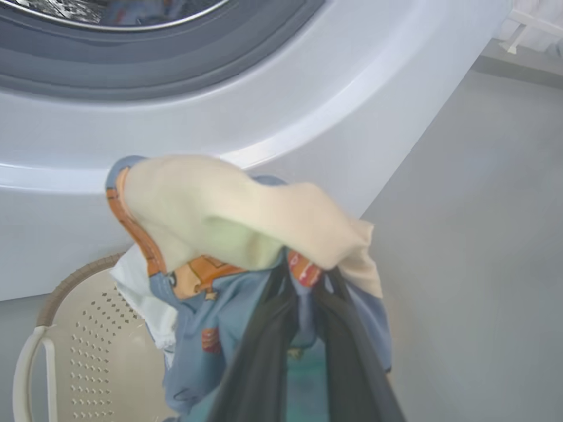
Q: What's the range from the camera to the spot at x=27, y=399 (inches)?
A: 9.2
Q: Is the spot at x=509, y=402 farther from the camera than the spot at x=84, y=164, or is it the other way around?
A: spot at x=509, y=402
Q: Looking at this photo, what's the depth of the spot at x=326, y=130 (inches)?
A: 9.9
Q: Tell me the distance from the camera to the spot at x=322, y=14. [inches]
A: 7.2
Q: Depth to the spot at x=531, y=270, please. [inches]
A: 22.6
Q: How far back from the lens is the spot at x=402, y=245 (inches)?
A: 21.4
Q: Give me the direct distance from the spot at x=84, y=164 to the spot at x=322, y=14. [inches]
A: 8.3
